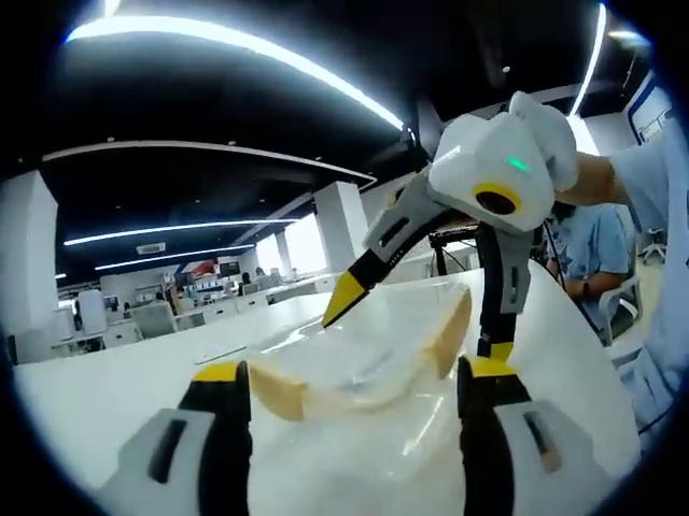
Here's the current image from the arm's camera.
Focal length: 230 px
What distance separates the spot at (x=247, y=109) from the camera? (in cm)
Approximately 216 cm.

How far into the scene is the spot at (x=350, y=232), counting from the camera? (in cm)
Approximately 463 cm.

Need depth of the spot at (x=214, y=177) from the camera. (in cm)
Approximately 329 cm.

How far off is the spot at (x=174, y=277) from whoever took this picture? (in cm)
Approximately 459 cm.

